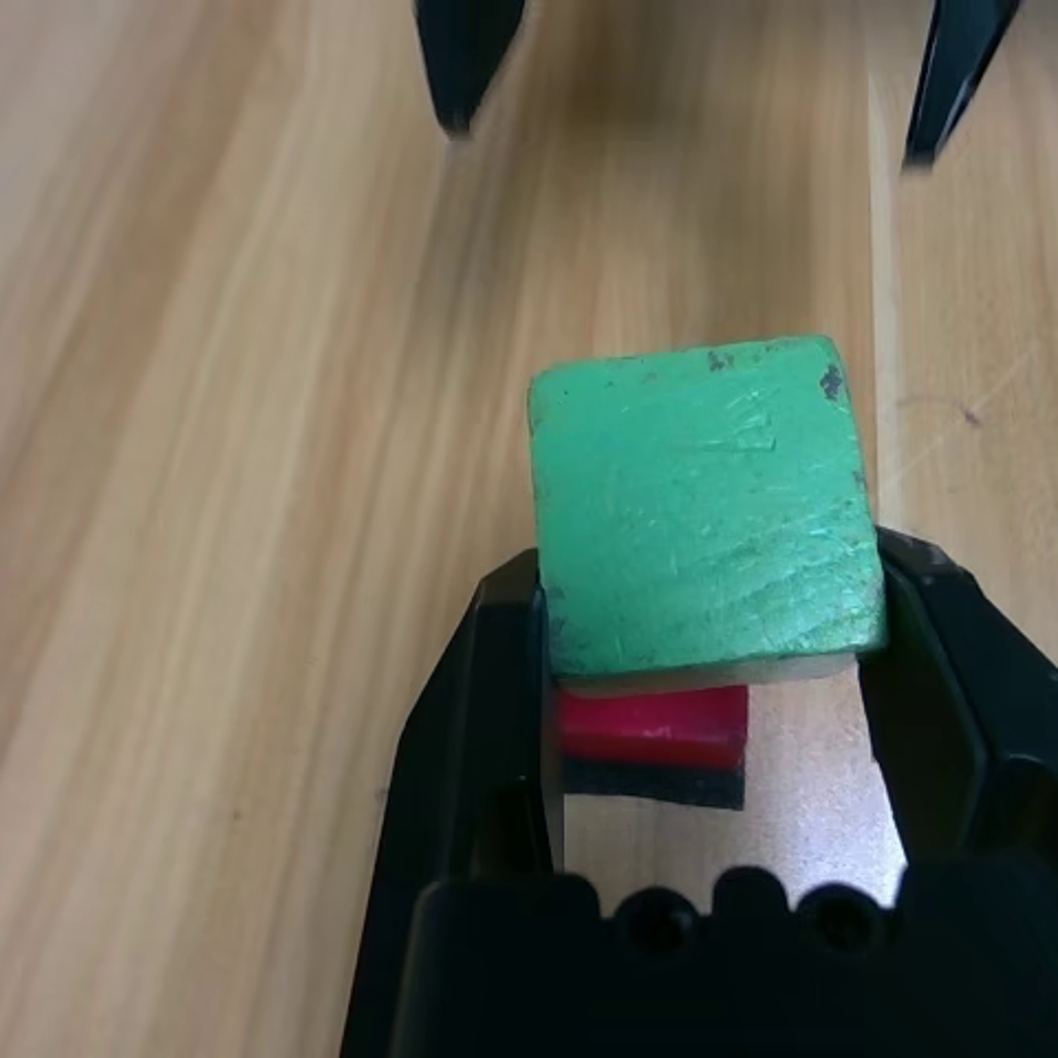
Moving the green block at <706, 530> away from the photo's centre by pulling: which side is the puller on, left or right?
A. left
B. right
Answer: B
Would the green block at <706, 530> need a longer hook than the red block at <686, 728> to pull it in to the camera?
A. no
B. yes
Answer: A
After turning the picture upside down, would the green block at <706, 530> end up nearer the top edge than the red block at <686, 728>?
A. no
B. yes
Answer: A
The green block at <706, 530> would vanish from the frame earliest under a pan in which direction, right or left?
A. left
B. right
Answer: A
